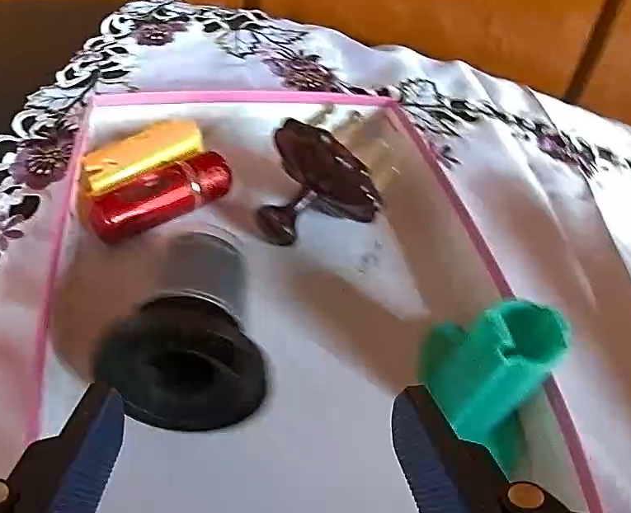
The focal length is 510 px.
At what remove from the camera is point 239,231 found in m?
0.239

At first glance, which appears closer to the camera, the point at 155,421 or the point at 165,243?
the point at 155,421

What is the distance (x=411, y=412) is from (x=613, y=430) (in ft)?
0.561

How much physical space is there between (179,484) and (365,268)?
130 millimetres

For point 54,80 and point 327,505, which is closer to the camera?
point 327,505

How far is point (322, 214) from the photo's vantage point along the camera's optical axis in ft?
0.846

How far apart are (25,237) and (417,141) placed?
0.698 feet

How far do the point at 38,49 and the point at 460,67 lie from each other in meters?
0.382

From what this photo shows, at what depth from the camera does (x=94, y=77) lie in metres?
0.321

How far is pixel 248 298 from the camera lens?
214 mm

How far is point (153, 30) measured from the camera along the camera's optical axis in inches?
15.03

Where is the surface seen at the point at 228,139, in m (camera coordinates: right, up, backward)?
(-0.049, 0.067, -0.284)

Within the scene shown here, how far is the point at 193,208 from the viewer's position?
0.760 feet

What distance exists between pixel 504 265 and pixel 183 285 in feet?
0.596

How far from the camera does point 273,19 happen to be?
1.443 ft

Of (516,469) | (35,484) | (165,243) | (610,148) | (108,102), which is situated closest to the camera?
(35,484)

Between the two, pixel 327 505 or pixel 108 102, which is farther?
pixel 108 102

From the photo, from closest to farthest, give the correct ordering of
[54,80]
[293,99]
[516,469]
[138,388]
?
[138,388], [516,469], [293,99], [54,80]

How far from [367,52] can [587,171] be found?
0.216 m

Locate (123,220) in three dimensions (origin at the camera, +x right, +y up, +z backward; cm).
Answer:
(-8.3, 1.6, -21.0)

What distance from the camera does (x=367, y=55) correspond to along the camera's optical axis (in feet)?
1.376

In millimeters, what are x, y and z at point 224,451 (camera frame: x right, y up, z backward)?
(-31, -68, -166)

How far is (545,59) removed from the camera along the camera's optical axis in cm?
48.8
